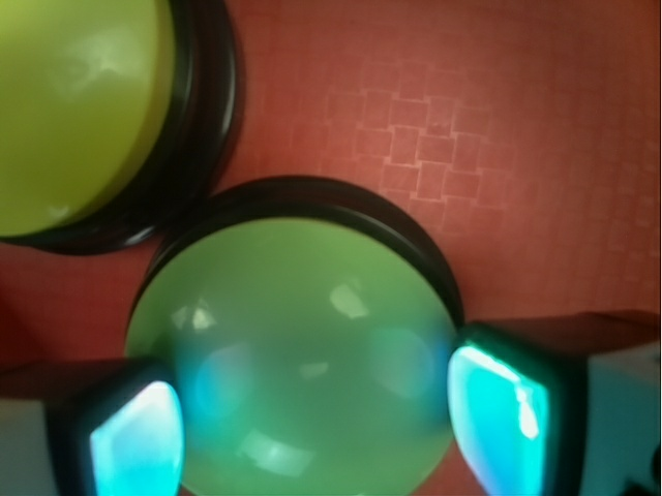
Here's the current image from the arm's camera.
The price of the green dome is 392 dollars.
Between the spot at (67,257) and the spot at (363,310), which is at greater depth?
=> The spot at (67,257).
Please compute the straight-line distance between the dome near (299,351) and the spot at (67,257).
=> 3.1 inches.
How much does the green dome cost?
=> 392 dollars
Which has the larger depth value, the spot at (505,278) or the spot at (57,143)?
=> The spot at (505,278).
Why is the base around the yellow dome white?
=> The base around the yellow dome is not white; it is black.
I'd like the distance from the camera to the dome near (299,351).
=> 2.6 inches.
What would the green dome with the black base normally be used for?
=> It looks like a push button or push light, which is normally pressed to switch something on or off.
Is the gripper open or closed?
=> It is open.
